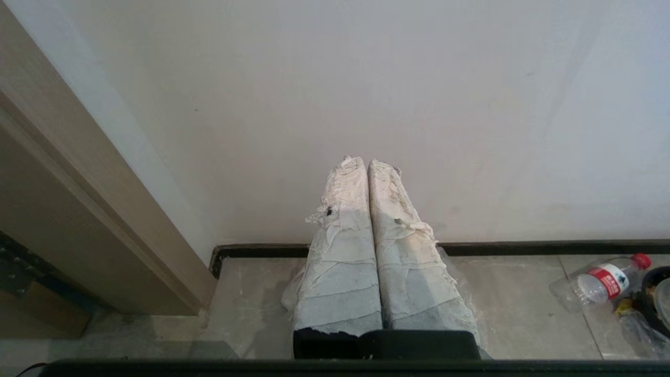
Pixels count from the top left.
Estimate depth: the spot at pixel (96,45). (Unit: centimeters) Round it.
45 cm

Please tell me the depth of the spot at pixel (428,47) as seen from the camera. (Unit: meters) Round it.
0.44 m

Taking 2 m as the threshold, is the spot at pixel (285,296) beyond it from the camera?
no

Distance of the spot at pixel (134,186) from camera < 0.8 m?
yes

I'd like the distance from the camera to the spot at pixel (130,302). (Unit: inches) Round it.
28 in

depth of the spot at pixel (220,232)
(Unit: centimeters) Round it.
79 cm

